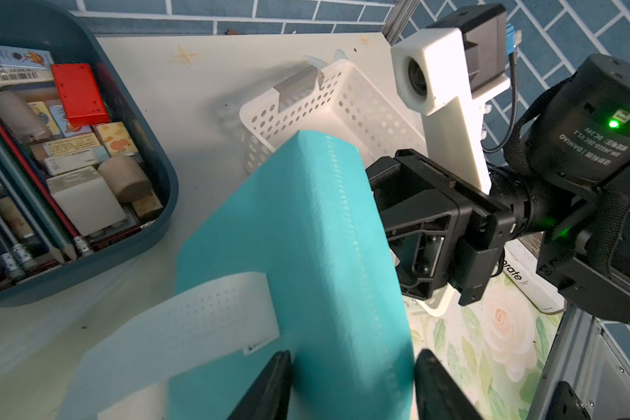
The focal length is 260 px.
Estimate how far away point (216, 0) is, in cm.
38.3
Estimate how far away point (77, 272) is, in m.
0.195
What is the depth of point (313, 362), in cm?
8.3
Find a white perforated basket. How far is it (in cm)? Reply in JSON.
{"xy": [328, 100], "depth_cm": 43.0}
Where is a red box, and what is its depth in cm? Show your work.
Location: (74, 79)
Edges: (69, 64), (90, 125)
Size in pixels = √((90 − 69)² + (125 − 64)²) = 65 px
True size ≈ 6.2 cm
Distance from the camera = focal length × true size / size in pixels = 260 × 6.2 / 65 = 24.8 cm
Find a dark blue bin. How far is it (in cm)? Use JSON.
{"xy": [43, 24], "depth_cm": 25.0}
